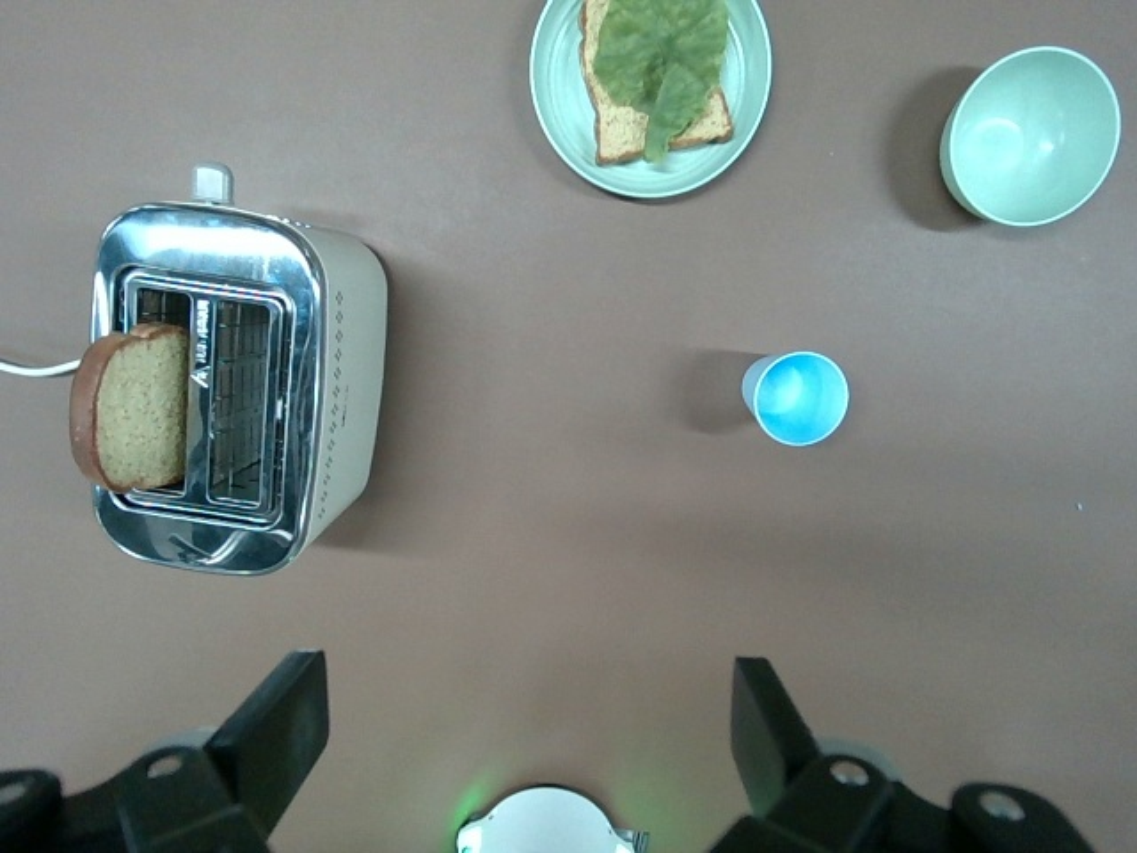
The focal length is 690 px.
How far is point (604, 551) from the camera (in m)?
0.672
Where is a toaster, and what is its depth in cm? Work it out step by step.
Pixel: (278, 301)
Edge pixels: (224, 573), (245, 213)
Size in pixels = √((245 − 224)² + (573 − 213)²) = 361 px
True size ≈ 24.9 cm
Depth = focal length × true size / size in pixels = 690 × 24.9 / 361 = 47.6 cm
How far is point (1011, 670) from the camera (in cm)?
69.9
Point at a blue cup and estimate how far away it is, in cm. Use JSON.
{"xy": [795, 391], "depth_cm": 61.5}
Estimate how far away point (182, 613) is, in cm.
68.2
